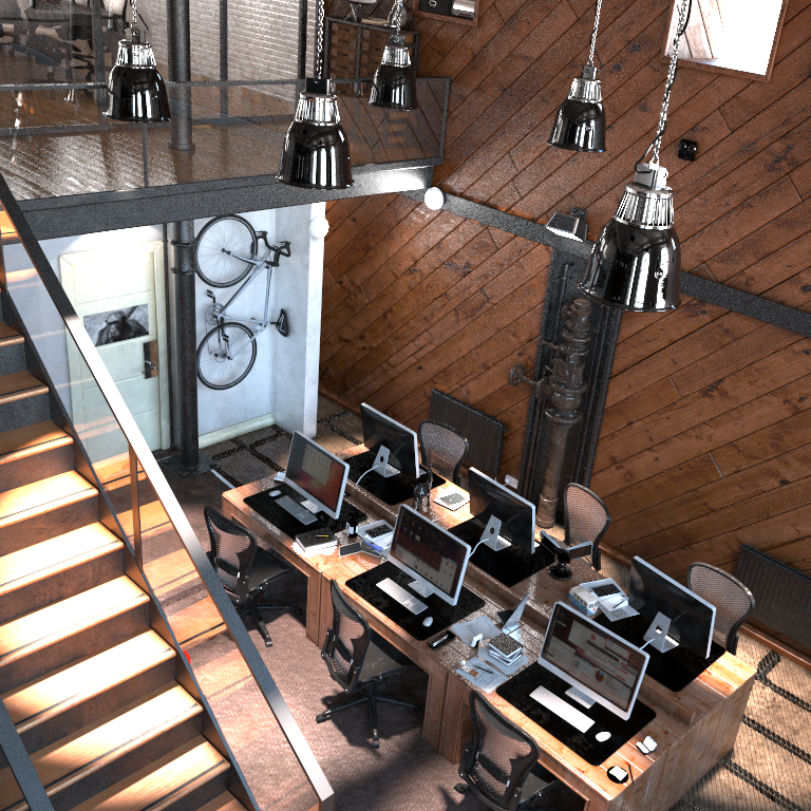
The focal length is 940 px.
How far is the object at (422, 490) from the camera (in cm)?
798.4
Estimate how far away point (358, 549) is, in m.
7.27
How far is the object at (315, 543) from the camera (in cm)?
733.7
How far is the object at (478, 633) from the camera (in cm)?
665.3
